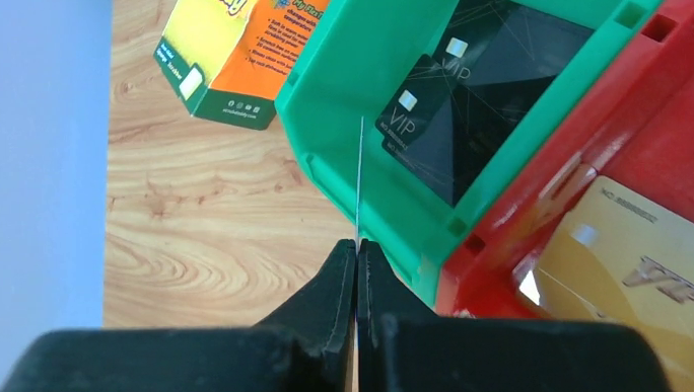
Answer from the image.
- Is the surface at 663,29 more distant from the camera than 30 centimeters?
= No.
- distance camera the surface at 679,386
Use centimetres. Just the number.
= 17.9
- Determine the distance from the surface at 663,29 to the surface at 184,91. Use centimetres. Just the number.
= 26.1
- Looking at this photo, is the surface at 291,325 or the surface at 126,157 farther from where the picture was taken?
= surface at 126,157
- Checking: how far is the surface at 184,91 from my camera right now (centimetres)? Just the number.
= 29.2
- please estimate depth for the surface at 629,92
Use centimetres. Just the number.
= 13.6
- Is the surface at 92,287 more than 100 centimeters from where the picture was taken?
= No.
